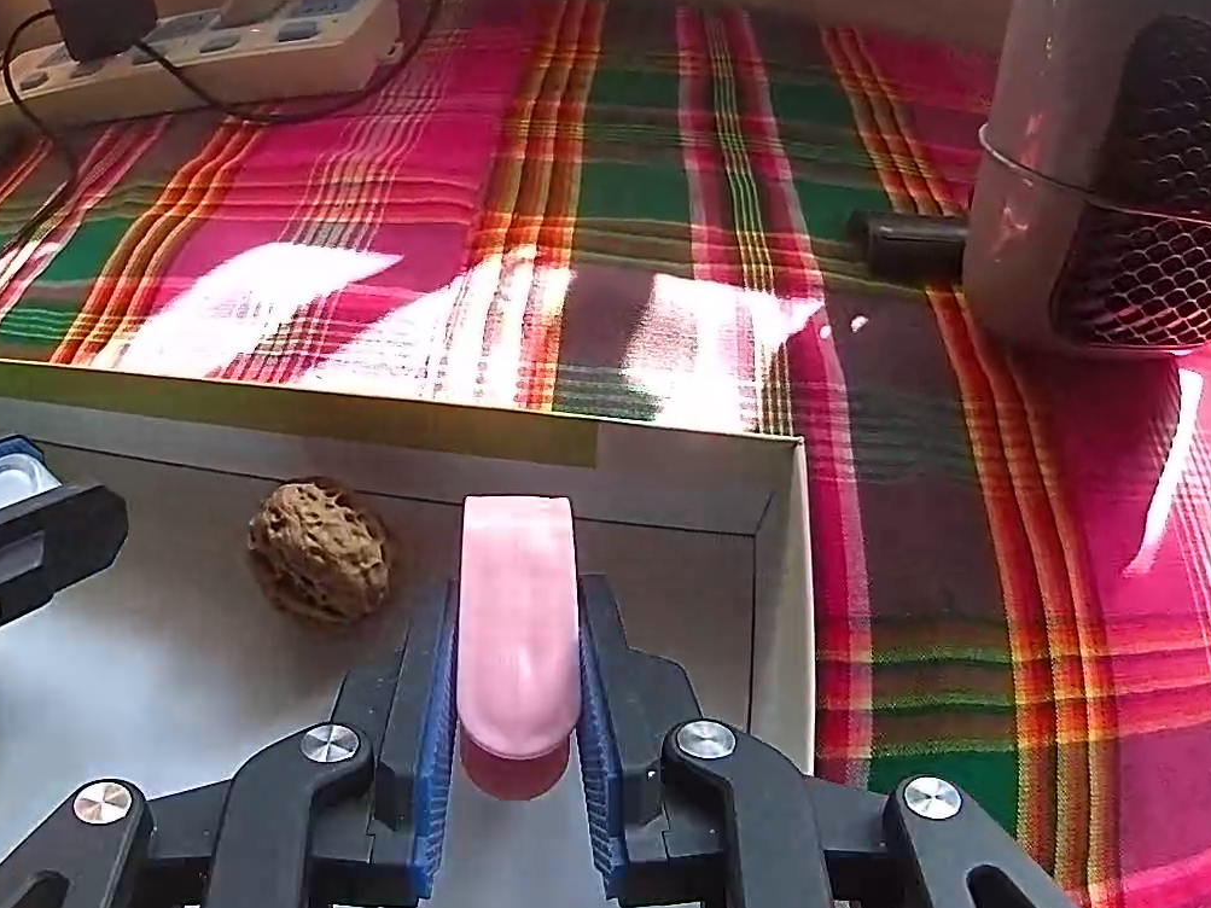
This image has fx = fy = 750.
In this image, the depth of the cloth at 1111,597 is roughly 0.13 meters.
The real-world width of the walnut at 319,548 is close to 0.03 meters.
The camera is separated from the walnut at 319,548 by 0.13 meters.
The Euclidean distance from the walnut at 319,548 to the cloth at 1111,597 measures 0.18 meters.
